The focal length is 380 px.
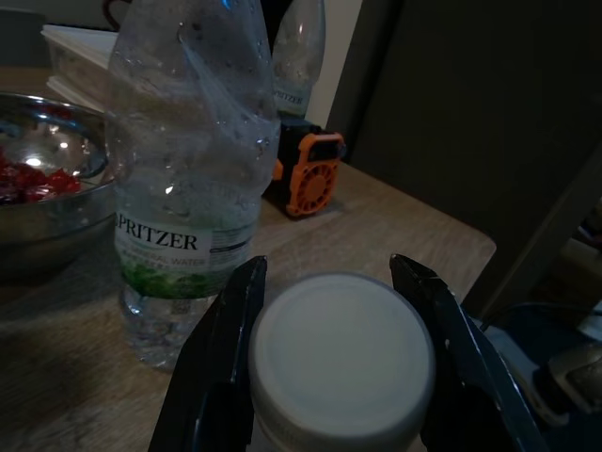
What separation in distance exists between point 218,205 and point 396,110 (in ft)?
2.726

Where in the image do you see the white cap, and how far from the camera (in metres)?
(340, 350), 0.070 metres

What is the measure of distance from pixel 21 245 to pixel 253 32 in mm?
167

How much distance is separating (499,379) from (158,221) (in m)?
0.127

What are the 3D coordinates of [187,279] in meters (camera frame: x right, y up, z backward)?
(-0.050, -0.023, -0.166)

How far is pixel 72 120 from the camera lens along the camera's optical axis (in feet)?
0.895

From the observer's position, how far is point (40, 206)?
19.1cm

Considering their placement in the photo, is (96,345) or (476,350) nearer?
(476,350)

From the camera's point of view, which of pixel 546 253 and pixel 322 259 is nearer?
pixel 322 259

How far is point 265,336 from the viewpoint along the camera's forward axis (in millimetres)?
72

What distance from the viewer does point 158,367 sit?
0.188 m

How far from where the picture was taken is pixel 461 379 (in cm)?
6.4

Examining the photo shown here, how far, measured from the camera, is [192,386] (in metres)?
0.065

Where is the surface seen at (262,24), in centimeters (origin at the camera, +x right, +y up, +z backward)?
(-1.4, 7.2, -13.5)

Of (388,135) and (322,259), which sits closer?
(322,259)

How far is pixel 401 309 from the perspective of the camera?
77mm

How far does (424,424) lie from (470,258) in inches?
14.31

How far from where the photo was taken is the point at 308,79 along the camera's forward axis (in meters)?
0.447
